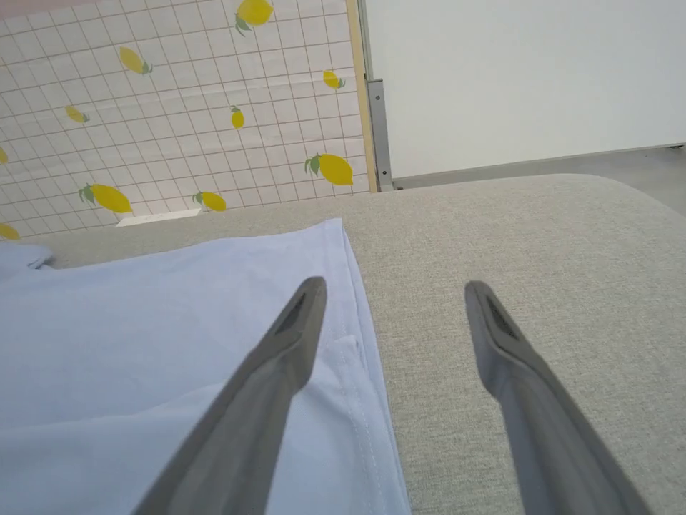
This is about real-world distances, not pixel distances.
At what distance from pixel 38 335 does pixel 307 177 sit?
2.271ft

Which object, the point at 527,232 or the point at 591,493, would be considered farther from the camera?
the point at 527,232

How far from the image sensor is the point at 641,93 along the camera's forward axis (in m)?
0.891

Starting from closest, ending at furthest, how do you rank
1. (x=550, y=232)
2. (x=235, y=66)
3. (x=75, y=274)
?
(x=550, y=232) → (x=75, y=274) → (x=235, y=66)

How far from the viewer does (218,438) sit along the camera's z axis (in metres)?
0.061

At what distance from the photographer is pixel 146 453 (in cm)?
20.2

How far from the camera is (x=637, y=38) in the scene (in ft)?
2.675

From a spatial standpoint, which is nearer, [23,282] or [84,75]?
[23,282]

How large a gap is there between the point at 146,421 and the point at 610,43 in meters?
1.204

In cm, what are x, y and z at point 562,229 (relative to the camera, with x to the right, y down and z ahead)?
(20.8, -2.6, 31.1)

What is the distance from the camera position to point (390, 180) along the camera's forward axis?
1013 mm

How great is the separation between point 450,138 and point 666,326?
860 mm

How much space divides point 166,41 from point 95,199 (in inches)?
17.72

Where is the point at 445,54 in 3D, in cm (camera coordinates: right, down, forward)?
(25.7, -50.8, 85.3)

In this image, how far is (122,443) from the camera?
0.685 ft

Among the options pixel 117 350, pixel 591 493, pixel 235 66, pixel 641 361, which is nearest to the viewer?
pixel 591 493

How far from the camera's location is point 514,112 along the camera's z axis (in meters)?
0.931

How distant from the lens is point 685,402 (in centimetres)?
17.3

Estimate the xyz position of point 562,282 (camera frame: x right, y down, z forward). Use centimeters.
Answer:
(16.9, 2.0, 25.5)

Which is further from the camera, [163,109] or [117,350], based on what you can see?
[163,109]

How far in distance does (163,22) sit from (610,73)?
108.7cm

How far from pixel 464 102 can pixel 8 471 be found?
1030 millimetres

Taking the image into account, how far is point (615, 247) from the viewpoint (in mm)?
283
